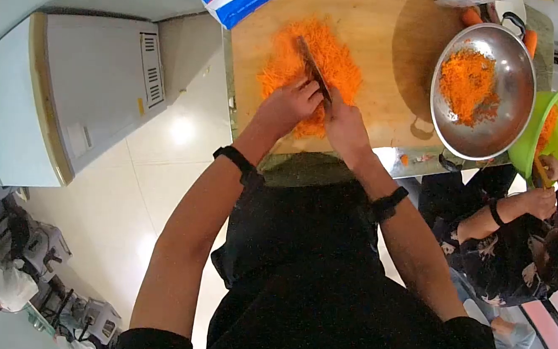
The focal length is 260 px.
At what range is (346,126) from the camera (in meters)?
0.454

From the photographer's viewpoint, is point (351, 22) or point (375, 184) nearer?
point (375, 184)

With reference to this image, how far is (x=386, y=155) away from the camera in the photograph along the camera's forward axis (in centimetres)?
64.6

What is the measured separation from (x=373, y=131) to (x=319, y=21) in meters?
0.302

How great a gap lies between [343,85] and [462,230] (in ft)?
2.136

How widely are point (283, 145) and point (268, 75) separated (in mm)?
173

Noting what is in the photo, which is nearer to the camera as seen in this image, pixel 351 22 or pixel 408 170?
pixel 351 22

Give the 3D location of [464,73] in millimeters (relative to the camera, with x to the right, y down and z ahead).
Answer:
(482, -253, 503)

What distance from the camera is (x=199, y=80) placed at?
126.1 cm

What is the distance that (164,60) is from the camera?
1.173 m

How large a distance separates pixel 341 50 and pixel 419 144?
1.130ft

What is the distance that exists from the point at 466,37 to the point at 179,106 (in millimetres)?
1324

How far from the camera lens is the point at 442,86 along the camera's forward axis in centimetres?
54.4

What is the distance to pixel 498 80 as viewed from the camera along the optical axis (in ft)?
1.631

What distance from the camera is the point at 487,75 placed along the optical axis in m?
0.502

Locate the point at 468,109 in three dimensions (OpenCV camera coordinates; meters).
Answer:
(0.527, -0.168, 0.558)

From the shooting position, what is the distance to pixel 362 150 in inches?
17.61

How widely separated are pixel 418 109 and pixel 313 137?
11.43 inches

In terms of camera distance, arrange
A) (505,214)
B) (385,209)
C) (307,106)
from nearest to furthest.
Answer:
(385,209), (307,106), (505,214)

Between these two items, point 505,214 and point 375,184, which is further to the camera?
point 505,214

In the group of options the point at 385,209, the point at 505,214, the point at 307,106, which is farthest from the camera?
the point at 505,214

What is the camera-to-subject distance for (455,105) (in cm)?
56.0

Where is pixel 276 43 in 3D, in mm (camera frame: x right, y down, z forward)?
(-8, -275, 493)
